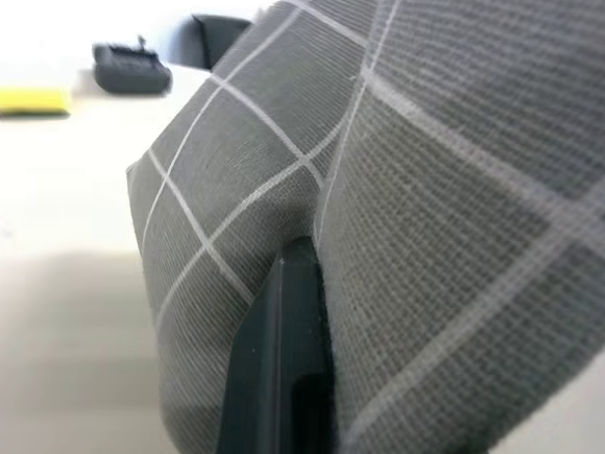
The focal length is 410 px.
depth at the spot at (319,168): 9.4 cm.
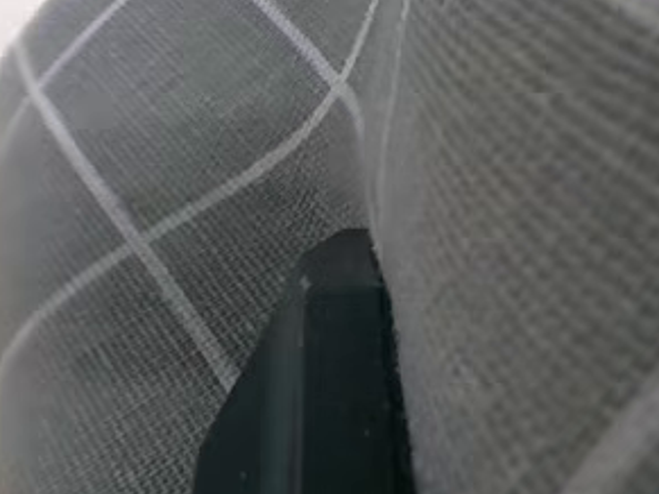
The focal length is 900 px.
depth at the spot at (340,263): 7.9 cm.
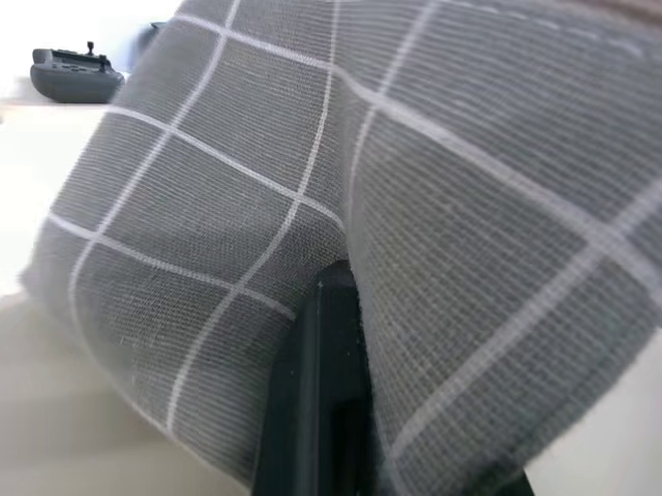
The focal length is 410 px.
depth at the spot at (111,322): 8.5 cm.
